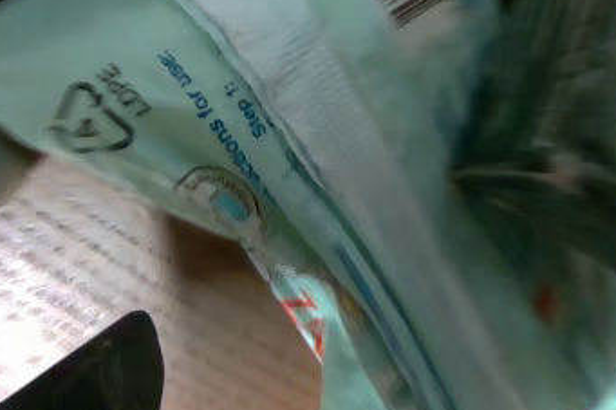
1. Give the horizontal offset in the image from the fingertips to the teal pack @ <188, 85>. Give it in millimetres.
left 26
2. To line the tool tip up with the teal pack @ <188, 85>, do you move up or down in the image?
up
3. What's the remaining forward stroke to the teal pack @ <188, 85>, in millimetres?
6
